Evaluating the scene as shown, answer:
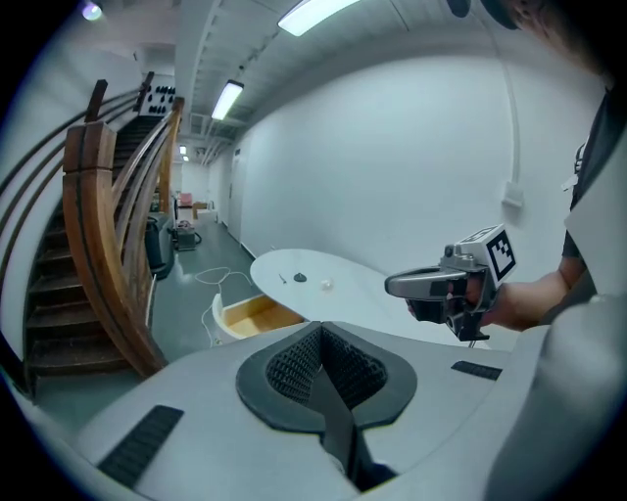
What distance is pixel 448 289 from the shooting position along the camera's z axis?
0.498ft

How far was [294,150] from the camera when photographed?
1.286 meters

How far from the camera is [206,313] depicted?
1.101 metres

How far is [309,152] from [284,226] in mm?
751

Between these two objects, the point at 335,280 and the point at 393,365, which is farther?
the point at 335,280

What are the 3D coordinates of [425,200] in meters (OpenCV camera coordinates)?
(0.534, -0.247, 0.620)

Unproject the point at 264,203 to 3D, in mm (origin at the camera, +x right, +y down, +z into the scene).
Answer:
(-683, -598, 1782)

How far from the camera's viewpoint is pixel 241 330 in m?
0.562

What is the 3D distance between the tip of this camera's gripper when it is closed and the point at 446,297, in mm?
165

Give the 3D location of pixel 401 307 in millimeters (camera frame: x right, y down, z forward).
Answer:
(339, 237, 535)

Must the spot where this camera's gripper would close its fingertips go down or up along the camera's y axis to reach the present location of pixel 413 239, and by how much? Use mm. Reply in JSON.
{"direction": "up", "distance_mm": 108}

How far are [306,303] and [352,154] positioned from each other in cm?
95.6

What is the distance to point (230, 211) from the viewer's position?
295.7cm

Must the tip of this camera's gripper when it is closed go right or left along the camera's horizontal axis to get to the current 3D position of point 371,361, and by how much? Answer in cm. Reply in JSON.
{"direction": "right", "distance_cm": 1.8}

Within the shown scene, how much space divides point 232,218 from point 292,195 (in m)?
2.168

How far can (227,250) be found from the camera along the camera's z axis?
7.879 ft

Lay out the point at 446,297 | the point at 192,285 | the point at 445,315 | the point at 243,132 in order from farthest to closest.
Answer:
the point at 243,132 → the point at 192,285 → the point at 445,315 → the point at 446,297

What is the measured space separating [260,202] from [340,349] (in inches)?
81.93

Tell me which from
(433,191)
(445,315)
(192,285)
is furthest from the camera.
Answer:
(192,285)

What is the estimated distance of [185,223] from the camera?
197.8 cm

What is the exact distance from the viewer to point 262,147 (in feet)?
5.796

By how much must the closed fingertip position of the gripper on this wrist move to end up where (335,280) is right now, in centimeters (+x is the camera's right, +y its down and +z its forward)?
(7.3, 8.6, 55.1)

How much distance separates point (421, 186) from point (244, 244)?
257.9 centimetres

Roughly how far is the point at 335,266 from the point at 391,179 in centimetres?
57.8

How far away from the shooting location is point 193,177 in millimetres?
4595

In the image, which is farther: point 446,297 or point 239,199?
point 239,199

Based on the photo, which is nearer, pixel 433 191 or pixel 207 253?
pixel 433 191
